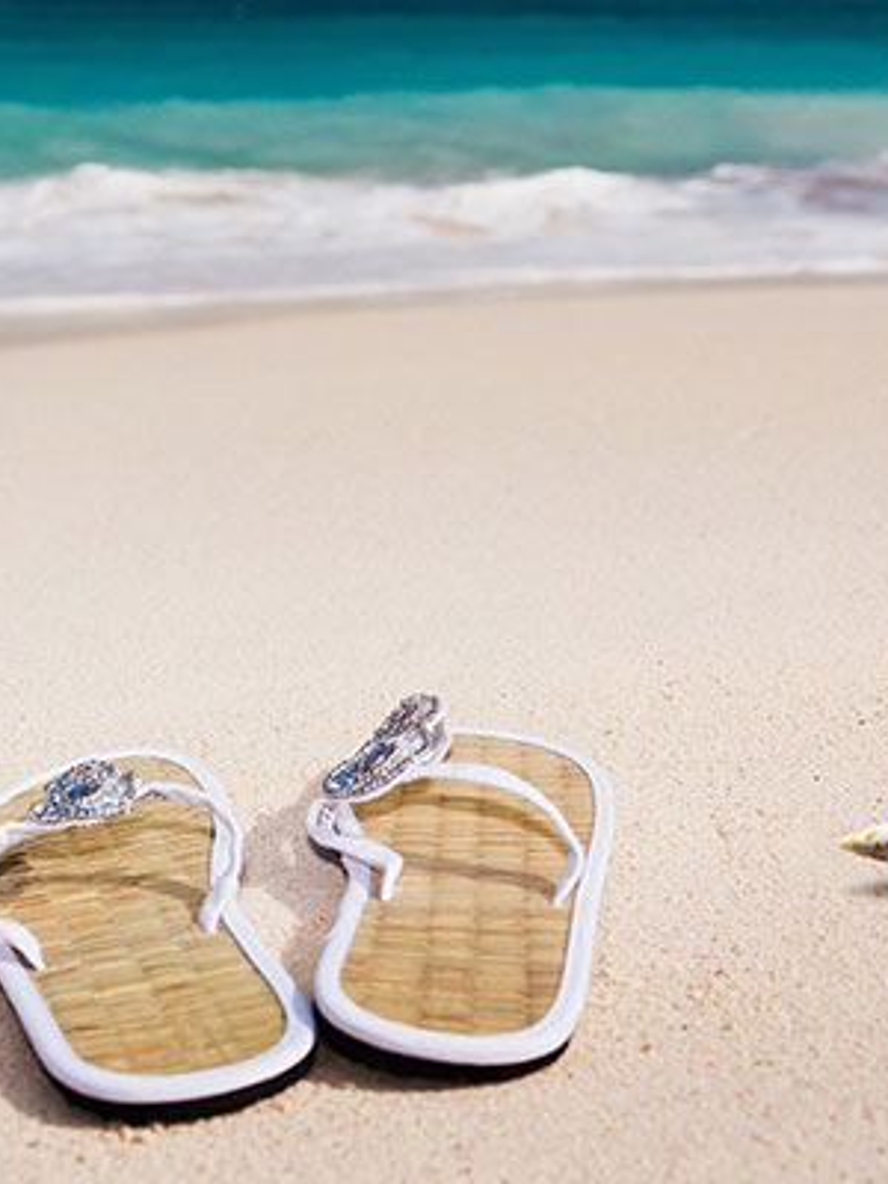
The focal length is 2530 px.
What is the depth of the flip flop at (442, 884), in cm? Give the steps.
Edge pixels: (435, 695), (437, 1072)
Real size ~ 12.4 cm
Size in the image = sqrt((437 - 435)**2 + (1072 - 695)**2) = 377 px
Distance = focal length * real size / size in the image = 2530 * 12.4 / 377 = 83.2 cm
